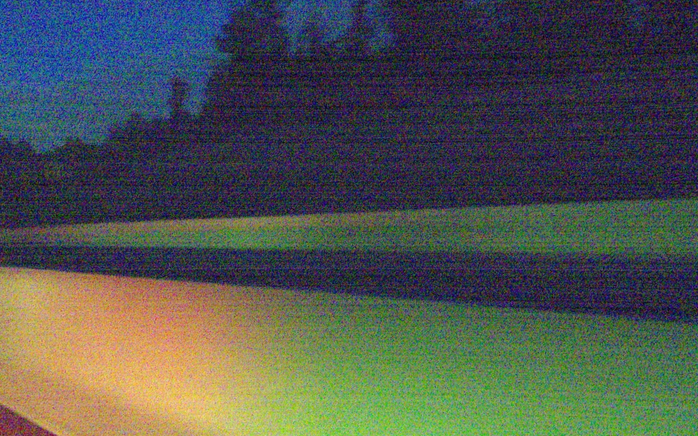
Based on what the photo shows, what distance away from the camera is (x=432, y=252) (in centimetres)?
423

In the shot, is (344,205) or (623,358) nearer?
(623,358)

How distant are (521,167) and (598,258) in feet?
88.0

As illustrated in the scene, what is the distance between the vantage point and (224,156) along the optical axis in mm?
54362

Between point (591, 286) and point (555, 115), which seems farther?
point (555, 115)

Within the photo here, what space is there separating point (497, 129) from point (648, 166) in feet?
35.4

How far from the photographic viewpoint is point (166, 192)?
170 ft

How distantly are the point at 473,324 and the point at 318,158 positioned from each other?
134 ft

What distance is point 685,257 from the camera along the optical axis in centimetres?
320

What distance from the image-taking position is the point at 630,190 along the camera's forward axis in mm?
23383

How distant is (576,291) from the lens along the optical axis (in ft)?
10.5

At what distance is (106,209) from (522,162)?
4429 centimetres

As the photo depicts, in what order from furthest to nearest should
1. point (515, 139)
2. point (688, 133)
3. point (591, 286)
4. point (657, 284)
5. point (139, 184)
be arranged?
point (139, 184)
point (515, 139)
point (688, 133)
point (591, 286)
point (657, 284)

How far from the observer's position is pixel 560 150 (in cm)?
2890

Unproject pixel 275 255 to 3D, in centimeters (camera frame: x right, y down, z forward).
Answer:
(-74, 36, 538)

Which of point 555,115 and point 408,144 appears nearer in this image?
point 555,115

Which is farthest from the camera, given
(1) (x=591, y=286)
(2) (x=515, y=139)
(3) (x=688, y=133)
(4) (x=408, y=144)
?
(4) (x=408, y=144)

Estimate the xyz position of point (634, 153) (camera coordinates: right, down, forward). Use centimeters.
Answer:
(1318, -287, 2562)

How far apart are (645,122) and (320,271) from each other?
2764 cm

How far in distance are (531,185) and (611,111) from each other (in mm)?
7316

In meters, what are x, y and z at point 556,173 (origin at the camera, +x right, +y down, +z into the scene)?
(10.24, -2.11, 27.26)

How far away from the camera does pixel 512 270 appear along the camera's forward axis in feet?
12.6

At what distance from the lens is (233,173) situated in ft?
158
